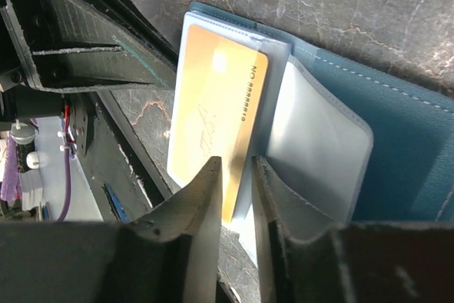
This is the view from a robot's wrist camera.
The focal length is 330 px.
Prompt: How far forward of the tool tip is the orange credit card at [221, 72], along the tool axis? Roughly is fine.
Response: About 3 centimetres along the axis.

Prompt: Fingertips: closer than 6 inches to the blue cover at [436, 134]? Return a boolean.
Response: true

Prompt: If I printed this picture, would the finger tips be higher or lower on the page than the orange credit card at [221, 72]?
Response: In the picture, the finger tips appear lower than the orange credit card at [221, 72].

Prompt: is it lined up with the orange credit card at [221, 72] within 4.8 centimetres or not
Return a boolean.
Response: true

